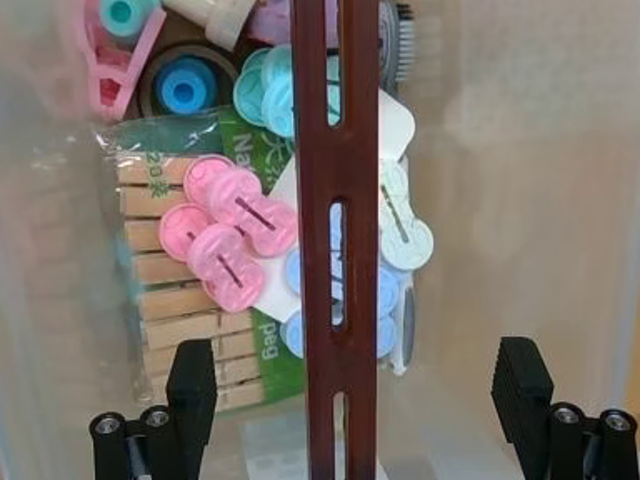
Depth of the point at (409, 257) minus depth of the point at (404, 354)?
Looks like -6.6 cm.
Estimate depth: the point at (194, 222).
It's roughly 28.4 cm from the lens.
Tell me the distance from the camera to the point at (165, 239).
28.6 cm.
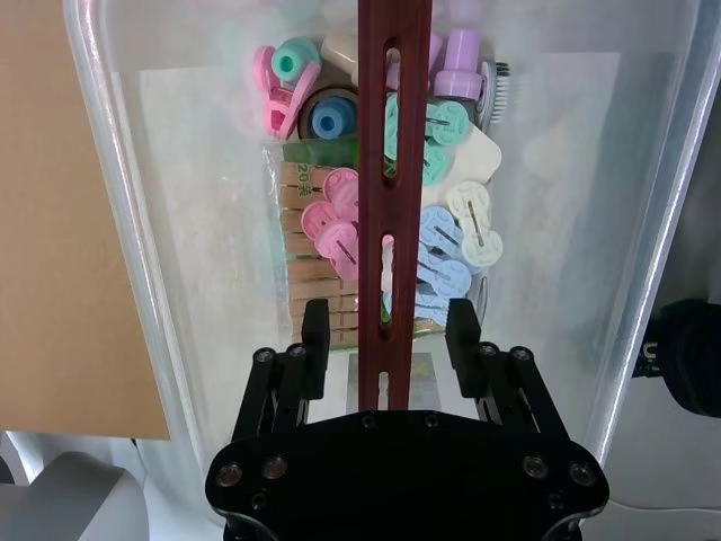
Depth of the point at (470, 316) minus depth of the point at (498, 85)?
Looks like -6.1 cm.
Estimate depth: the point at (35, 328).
It's roughly 42.0 cm from the lens.
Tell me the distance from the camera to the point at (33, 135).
34.2 cm.
